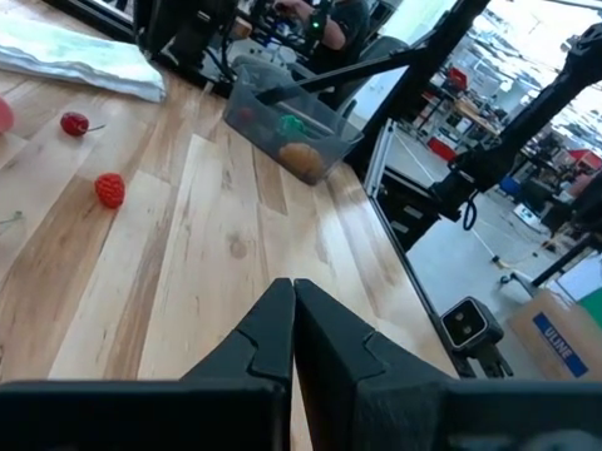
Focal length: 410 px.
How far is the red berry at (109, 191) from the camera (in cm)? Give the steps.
Actual size ≈ 2.7 cm
Edges: (109, 173), (109, 207)
Size in pixels = 207 − 173 = 34 px
Distance = focal length × actual size ÷ size in pixels = 410 × 2.7 ÷ 34 = 32.6 cm
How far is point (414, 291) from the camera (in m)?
0.512
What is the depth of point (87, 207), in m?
0.314
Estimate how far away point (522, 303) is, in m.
3.493
